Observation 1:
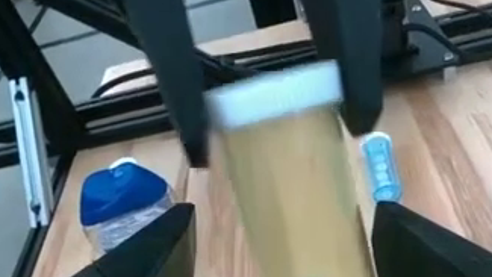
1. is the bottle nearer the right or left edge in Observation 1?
Left
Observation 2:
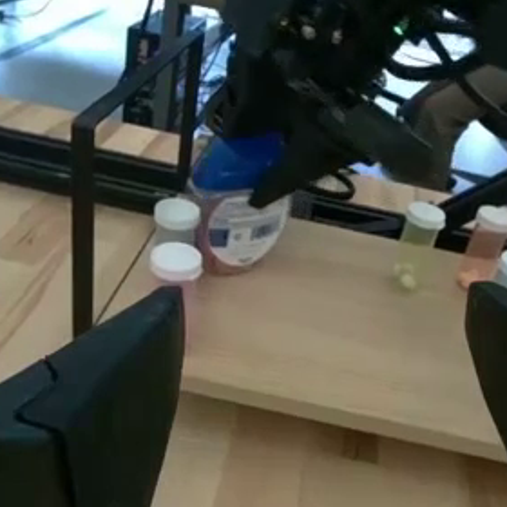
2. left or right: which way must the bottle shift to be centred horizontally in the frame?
Left
